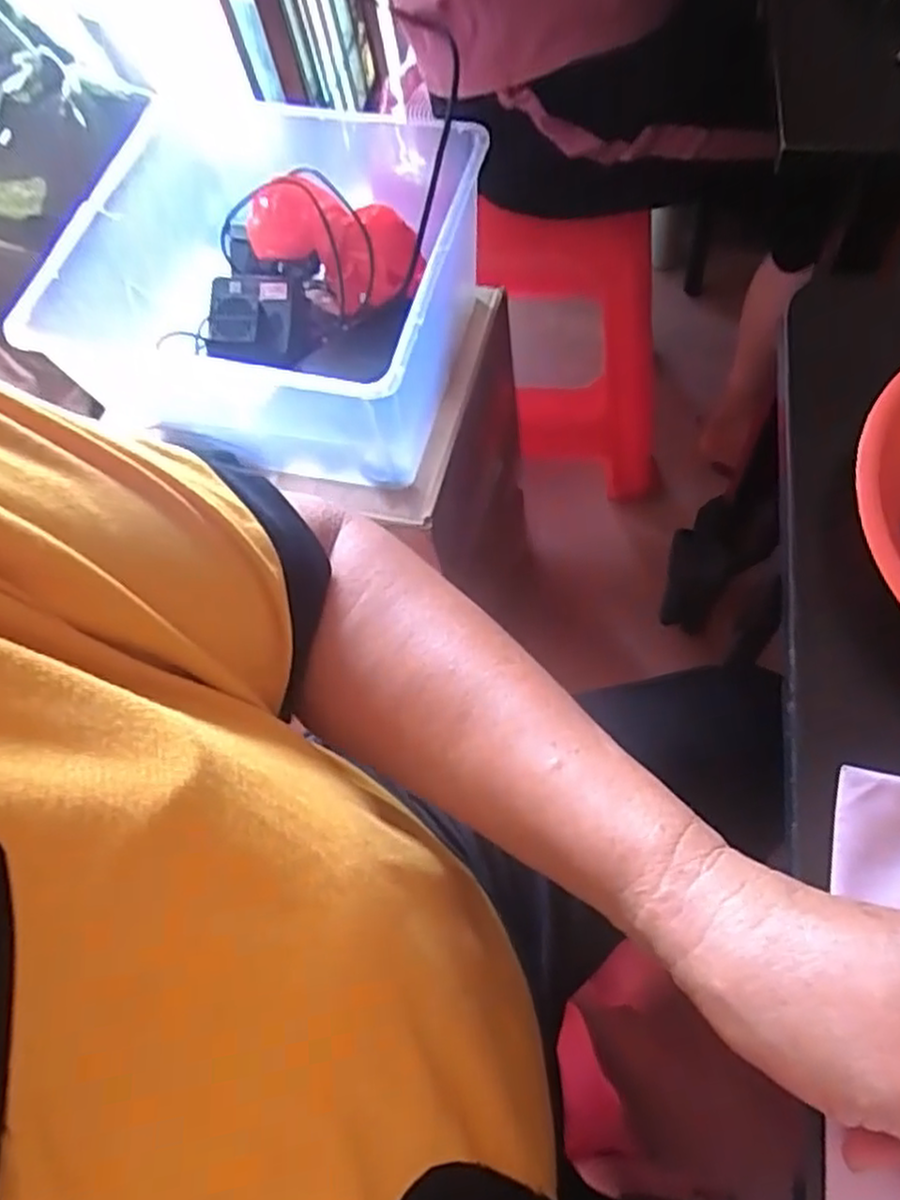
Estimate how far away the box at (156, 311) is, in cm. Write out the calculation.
Edges: (15, 305), (471, 305)
Real span ~ 40.3 cm
Span in the image = 471 - 15 = 456 px
Focal length ~ 720 px
Distance from the camera = focal length * real span / span in the image = 720 * 40.3 / 456 = 63.6 cm
